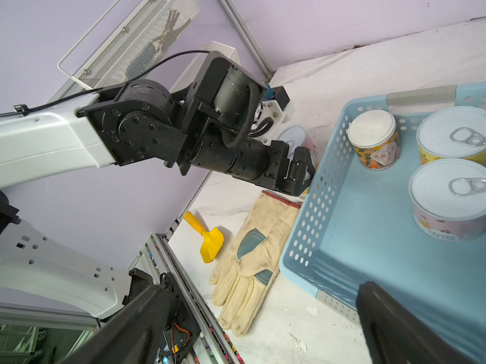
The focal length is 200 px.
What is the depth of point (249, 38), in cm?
74.7
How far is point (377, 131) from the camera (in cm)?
30.5
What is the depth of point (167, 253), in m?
0.623
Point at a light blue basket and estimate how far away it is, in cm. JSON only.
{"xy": [458, 283], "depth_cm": 23.3}
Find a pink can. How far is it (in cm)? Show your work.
Location: (454, 188)
Edges: (454, 158), (454, 240)
Size in the image = 240 - 158 = 82 px
Actual size ≈ 9.2 cm
Depth = focal length · actual size / size in the image = 200 · 9.2 / 82 = 22.4 cm
